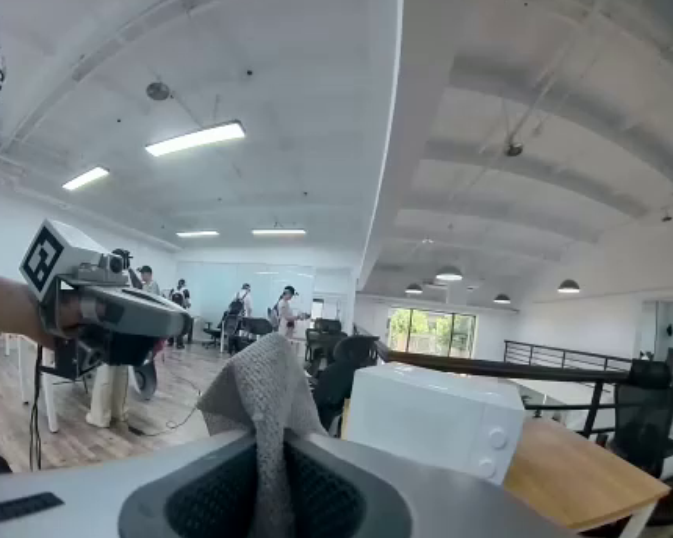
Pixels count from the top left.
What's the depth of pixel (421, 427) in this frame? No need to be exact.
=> 0.5 meters.
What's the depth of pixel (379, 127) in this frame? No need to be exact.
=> 3.3 meters.
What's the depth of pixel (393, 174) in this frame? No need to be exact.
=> 1.7 meters.
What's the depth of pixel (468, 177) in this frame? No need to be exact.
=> 4.0 meters.
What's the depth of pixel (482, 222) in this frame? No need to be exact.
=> 5.3 meters.
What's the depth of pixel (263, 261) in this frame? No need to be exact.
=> 5.8 meters.
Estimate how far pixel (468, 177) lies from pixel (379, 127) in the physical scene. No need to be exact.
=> 1.8 meters.
